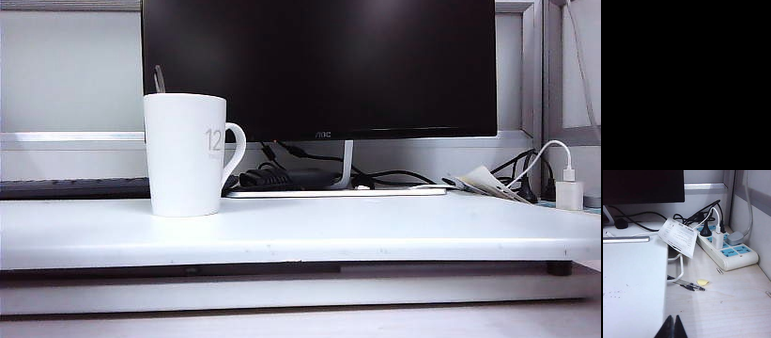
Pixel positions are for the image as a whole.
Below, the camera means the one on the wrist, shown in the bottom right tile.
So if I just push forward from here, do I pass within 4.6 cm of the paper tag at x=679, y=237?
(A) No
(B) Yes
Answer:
A
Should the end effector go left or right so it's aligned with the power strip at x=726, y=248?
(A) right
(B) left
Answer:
A
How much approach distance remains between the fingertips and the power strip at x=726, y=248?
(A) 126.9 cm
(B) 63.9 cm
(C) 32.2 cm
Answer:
C
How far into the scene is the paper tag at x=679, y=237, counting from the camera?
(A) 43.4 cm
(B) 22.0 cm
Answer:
A
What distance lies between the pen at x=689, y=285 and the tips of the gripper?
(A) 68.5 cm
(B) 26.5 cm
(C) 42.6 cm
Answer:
B
